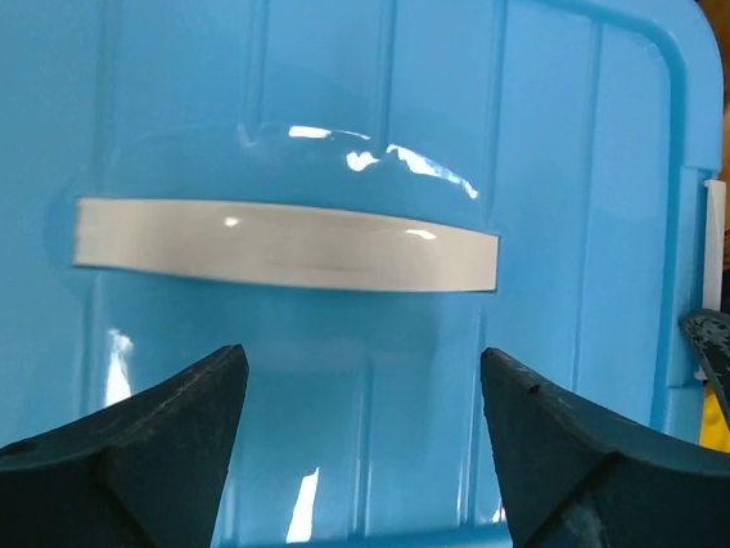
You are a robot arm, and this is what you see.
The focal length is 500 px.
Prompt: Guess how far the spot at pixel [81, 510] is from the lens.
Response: 0.06 m

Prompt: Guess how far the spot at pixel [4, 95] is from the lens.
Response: 0.14 m

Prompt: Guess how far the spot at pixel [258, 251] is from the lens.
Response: 0.15 m

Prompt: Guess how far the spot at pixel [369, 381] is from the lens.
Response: 0.16 m

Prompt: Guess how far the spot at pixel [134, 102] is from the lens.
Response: 0.15 m

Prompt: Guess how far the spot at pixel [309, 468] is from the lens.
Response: 0.16 m

